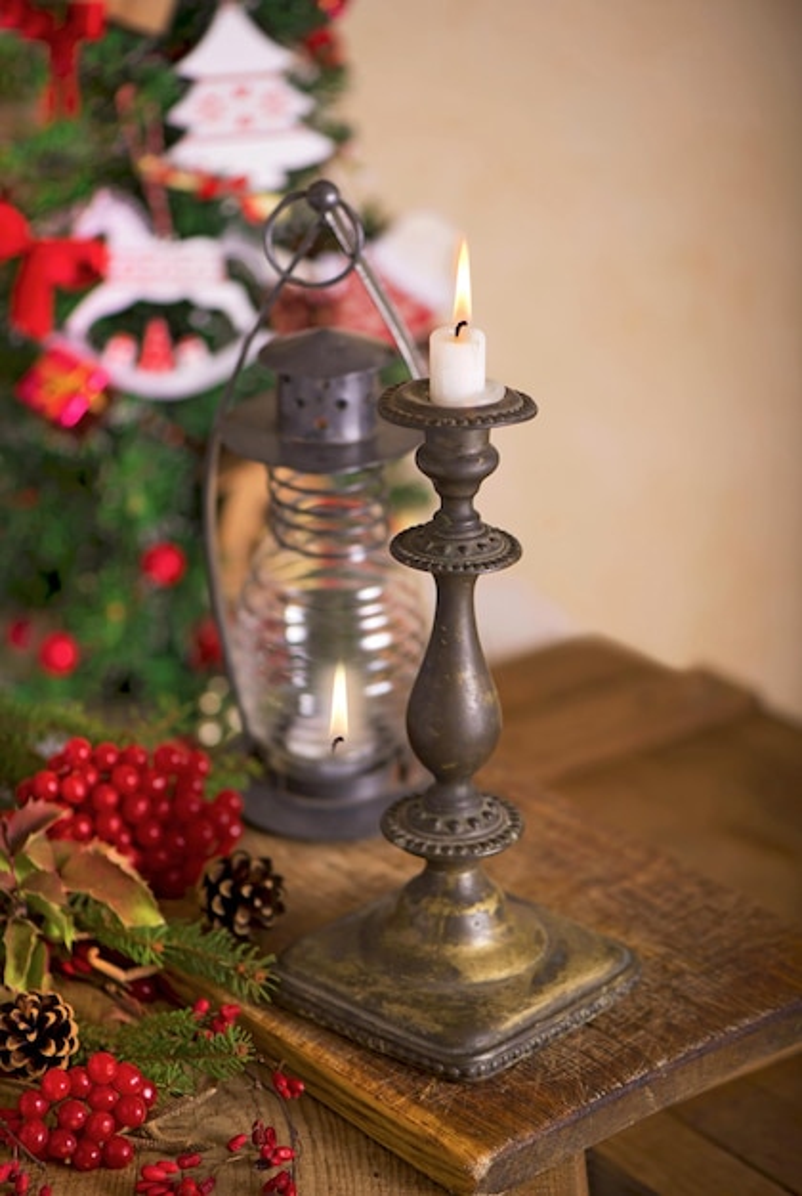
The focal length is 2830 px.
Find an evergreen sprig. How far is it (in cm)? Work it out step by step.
Pixel: (186, 952)
Opposite edges: (77, 918), (274, 979)
Span in the image = √((274 - 77)² + (979 - 918)²) = 206 px
Real span ≈ 8.0 cm
Distance = focal length × real span / span in the image = 2830 × 8.0 / 206 = 109.9 cm
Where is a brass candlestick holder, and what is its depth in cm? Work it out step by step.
Pixel: (455, 914)
Opposite edges: (455, 409), (455, 1074)
Span in the image = 1074 - 409 = 665 px
Real span ≈ 25.1 cm
Distance = focal length × real span / span in the image = 2830 × 25.1 / 665 = 106.8 cm
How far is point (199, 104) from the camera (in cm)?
158.3
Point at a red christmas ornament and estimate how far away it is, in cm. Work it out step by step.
Pixel: (63, 386)
Opposite edges: (18, 383), (105, 388)
Span in the image = √((105 - 18)² + (388 - 383)²) = 87 px
Real span ≈ 5.0 cm
Distance = focal length × real span / span in the image = 2830 × 5.0 / 87 = 162.6 cm
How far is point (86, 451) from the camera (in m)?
1.644
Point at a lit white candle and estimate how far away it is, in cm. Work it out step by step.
Pixel: (461, 352)
Opposite edges: (461, 405), (463, 241)
Span in the image = √((463 - 461)² + (405 - 241)²) = 164 px
Real span ≈ 5.9 cm
Distance = focal length × real span / span in the image = 2830 × 5.9 / 164 = 101.8 cm
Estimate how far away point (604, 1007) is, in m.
1.076
